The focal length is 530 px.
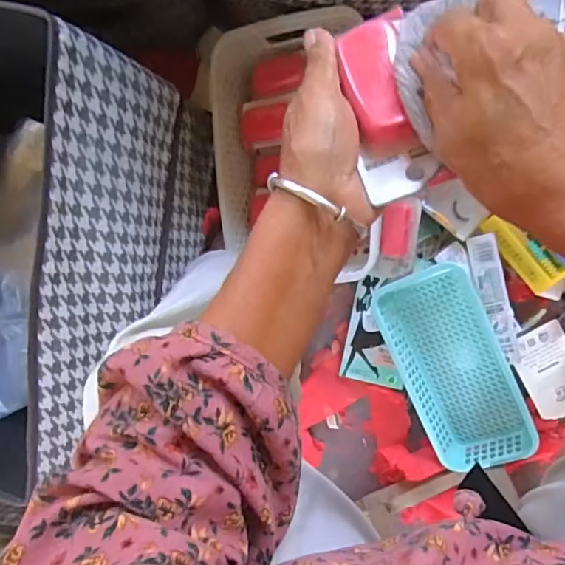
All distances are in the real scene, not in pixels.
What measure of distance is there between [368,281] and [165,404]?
0.505 m

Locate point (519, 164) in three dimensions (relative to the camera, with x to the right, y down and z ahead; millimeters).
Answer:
(104, -49, 235)

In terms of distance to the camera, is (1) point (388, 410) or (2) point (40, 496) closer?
(2) point (40, 496)

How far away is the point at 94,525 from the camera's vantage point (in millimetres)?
245

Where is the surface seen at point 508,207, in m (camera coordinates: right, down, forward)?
(0.106, -0.033, 0.247)

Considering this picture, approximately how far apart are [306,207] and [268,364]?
86mm

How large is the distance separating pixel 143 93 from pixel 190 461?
397 mm

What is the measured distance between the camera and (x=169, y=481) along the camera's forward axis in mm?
255

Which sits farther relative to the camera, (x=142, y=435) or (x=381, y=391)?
(x=381, y=391)

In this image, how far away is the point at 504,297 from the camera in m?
0.655

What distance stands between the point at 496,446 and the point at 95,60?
0.626 meters

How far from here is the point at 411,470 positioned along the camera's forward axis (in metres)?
0.697

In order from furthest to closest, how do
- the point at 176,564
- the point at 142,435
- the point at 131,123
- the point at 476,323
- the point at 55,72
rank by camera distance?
the point at 476,323, the point at 131,123, the point at 55,72, the point at 142,435, the point at 176,564

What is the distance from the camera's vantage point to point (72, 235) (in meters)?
0.491

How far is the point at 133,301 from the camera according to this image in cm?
57.0

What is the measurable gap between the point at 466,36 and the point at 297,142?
0.092 m

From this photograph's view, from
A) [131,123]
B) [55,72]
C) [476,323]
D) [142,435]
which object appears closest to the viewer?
[142,435]

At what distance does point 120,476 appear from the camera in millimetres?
250

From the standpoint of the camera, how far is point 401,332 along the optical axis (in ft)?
2.319

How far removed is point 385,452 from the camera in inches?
28.86

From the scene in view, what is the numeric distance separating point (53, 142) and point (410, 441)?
0.562 m

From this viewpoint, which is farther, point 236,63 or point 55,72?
point 236,63

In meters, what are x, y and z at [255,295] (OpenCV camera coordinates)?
(-0.013, 0.009, 0.286)
